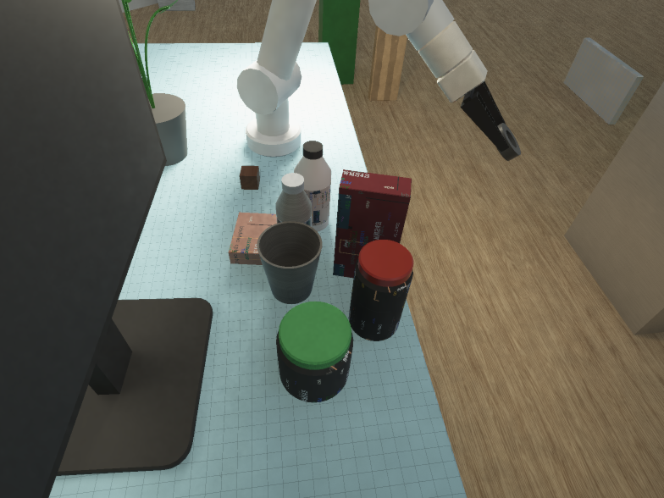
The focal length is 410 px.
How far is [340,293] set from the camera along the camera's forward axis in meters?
0.609

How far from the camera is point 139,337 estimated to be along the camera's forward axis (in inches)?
21.08

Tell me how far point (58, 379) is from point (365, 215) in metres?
0.362

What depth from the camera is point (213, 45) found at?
1.187m

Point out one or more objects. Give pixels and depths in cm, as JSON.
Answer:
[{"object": "monitor", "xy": [80, 258], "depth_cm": 38.4}, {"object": "jar", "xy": [314, 351], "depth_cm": 43.7}, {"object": "box", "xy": [248, 237], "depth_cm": 64.1}, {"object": "cube", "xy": [250, 177], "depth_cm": 74.0}]

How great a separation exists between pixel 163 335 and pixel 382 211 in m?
0.324

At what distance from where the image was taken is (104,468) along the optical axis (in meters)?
0.431

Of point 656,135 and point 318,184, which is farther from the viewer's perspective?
point 656,135

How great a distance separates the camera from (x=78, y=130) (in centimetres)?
38.5

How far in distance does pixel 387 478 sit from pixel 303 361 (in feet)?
0.520

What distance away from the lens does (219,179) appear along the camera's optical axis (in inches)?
30.62

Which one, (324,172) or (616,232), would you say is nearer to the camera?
(324,172)

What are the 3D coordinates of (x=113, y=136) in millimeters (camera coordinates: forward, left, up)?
(458, 240, 124)

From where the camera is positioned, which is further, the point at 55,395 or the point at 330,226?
the point at 330,226

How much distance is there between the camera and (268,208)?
2.388 feet

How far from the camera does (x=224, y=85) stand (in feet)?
3.365

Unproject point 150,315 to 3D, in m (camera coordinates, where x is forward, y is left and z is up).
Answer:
(0.558, 0.244, -0.089)

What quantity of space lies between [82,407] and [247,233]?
0.310m
